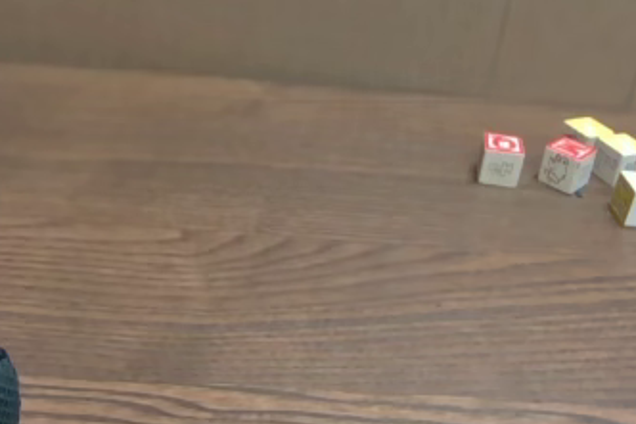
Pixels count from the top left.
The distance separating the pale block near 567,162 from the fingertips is 41.6 cm.
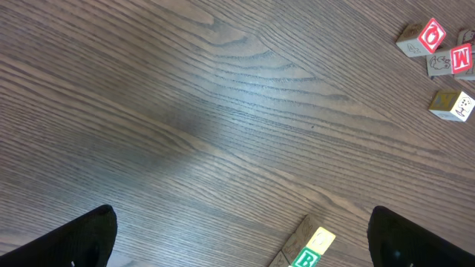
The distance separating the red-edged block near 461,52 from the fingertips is 35.4 cm.
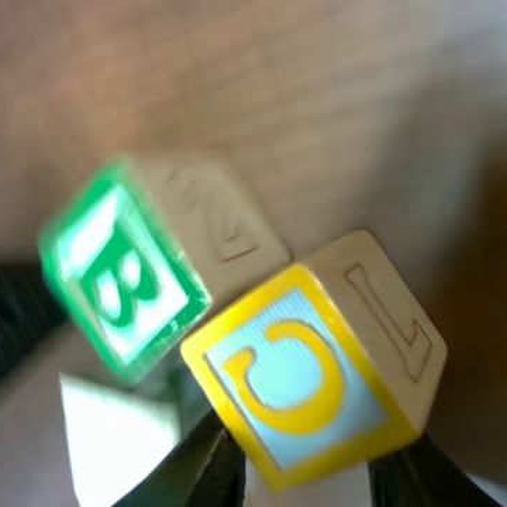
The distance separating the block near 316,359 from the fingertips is 3.4 cm.
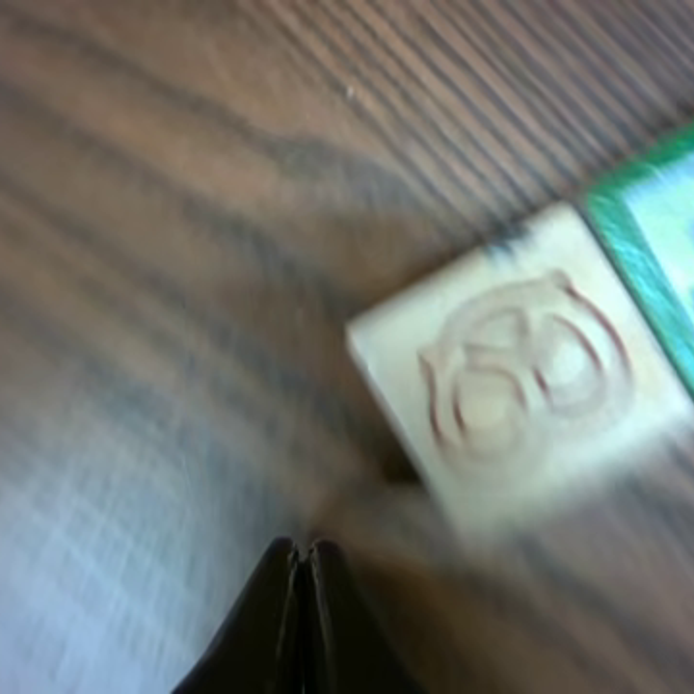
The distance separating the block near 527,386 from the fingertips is 4.6 cm.
